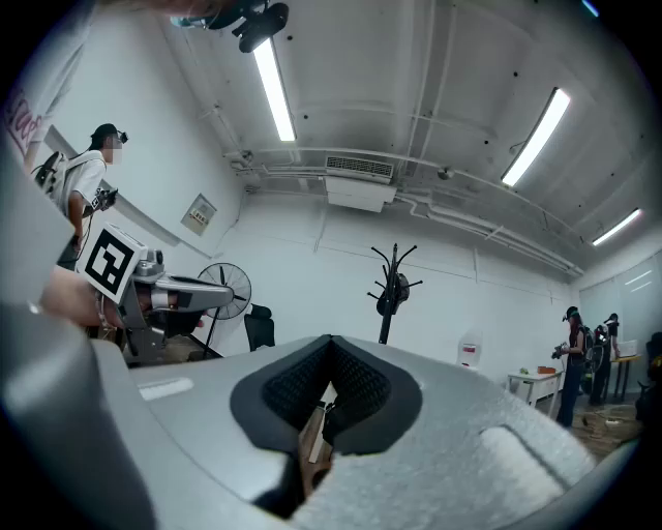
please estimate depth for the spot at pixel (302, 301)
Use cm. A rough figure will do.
It's 200 cm away.
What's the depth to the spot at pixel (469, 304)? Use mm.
Estimated at 1757 mm.
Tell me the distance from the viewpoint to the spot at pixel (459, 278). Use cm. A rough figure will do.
Roughly 191 cm.
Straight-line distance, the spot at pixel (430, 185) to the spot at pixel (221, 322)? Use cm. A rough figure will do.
Straight line: 354 cm.
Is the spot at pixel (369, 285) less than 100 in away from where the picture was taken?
yes
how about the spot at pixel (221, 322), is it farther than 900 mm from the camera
yes
